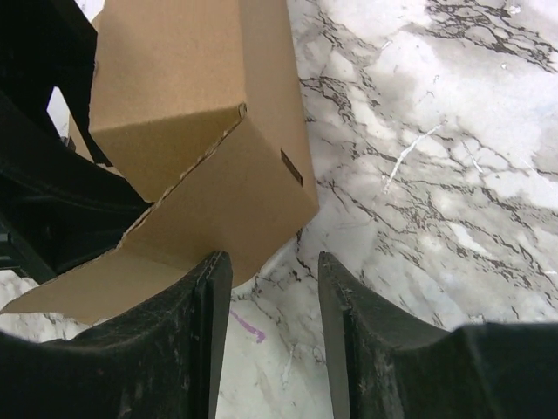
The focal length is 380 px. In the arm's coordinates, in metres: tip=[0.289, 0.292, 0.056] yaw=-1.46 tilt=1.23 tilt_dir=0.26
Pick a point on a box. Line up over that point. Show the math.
Box: at (198, 131)
Going straight down, the gripper lands at: (311, 275)
Gap right in the picture ~ 0.000 m
Gap up in the picture ~ 0.029 m
Picture right, in the arm's axes = (cos(yaw), sin(yaw)) = (cos(-1.46), sin(-1.46)) = (0.111, -0.994)
Picture up, in the arm's axes = (-sin(yaw), cos(yaw)) = (0.994, 0.111)
Move = gap right * picture right + gap up * picture up = 0.000 * (0.111, -0.994) + 0.029 * (0.994, 0.111) = (0.029, 0.003) m
New position = tip + move = (0.289, 0.292) + (0.029, 0.003) = (0.318, 0.295) m
Length of the move = sqrt(0.029**2 + 0.003**2) = 0.029 m
Already lined up (within 0.02 m)? 0.029 >= 0.02, so no
